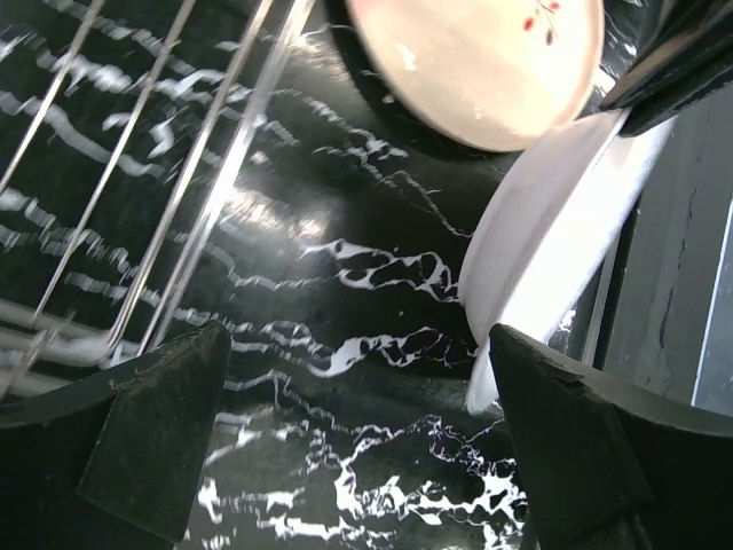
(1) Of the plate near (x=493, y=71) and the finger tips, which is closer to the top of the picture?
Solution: the plate near (x=493, y=71)
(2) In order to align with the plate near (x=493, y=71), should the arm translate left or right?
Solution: right
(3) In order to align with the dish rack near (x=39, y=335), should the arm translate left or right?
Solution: left
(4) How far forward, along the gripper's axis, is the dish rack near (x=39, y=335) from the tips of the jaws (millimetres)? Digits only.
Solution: 28
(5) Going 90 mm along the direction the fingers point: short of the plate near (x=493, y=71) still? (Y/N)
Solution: Y
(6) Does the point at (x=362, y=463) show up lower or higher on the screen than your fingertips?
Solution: lower
